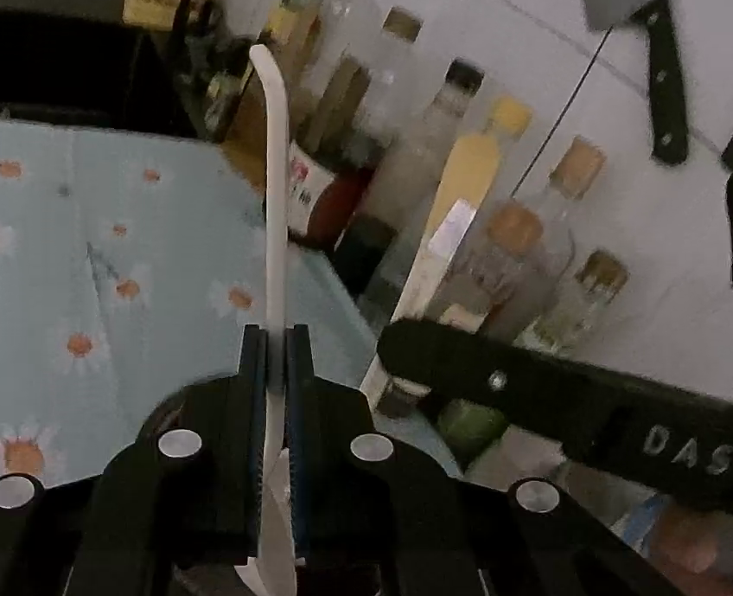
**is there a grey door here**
No

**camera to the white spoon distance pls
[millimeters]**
145 millimetres

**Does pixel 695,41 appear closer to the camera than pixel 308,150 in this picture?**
Yes

